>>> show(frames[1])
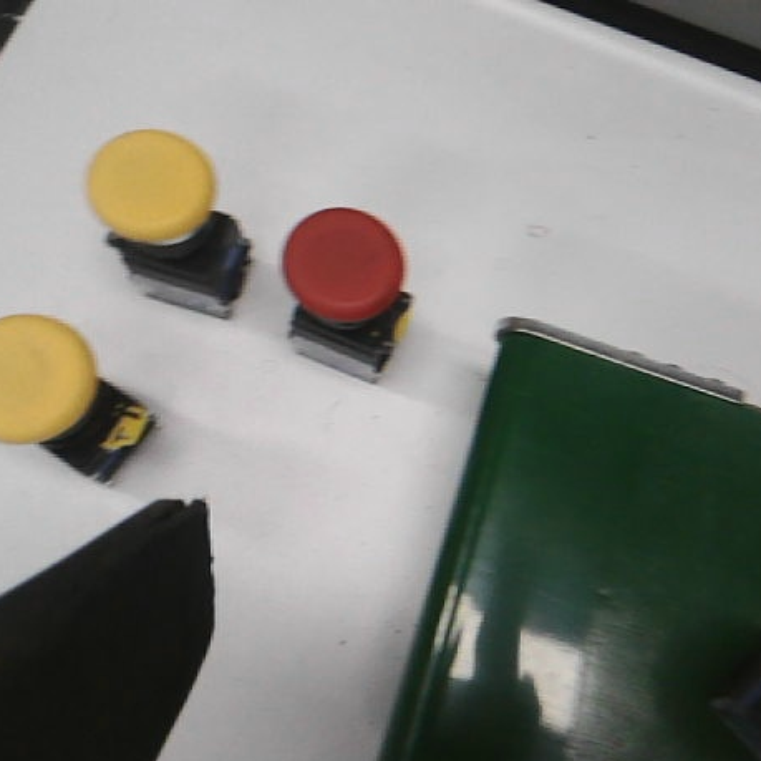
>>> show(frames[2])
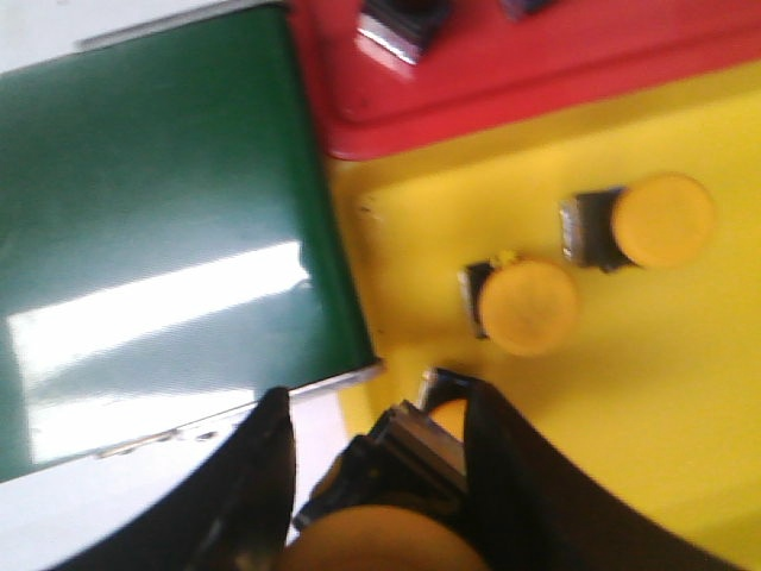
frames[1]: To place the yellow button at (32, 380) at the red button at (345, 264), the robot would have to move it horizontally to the right in the image.
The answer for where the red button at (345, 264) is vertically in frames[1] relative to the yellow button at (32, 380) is up.
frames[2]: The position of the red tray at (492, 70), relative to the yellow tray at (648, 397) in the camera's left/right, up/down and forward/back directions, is 0.079 metres to the left, 0.164 metres up and 0.004 metres back.
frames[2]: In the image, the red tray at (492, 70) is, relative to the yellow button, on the left.
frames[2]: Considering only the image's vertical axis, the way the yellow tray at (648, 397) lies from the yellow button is down.
